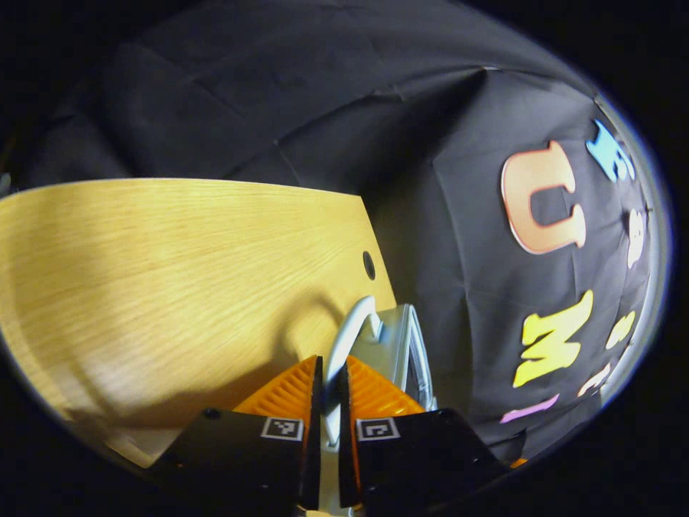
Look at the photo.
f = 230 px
Depth-wise, of the surface at (207, 135) and the surface at (436, 362), the nearer is the surface at (207, 135).
Between the surface at (428, 295) and the surface at (397, 131), the one that lies farther from the camera is the surface at (428, 295).
The distance between the camera and the surface at (433, 379) comes out to 55.5 cm.
The depth at the surface at (446, 210) is 46.3 cm.
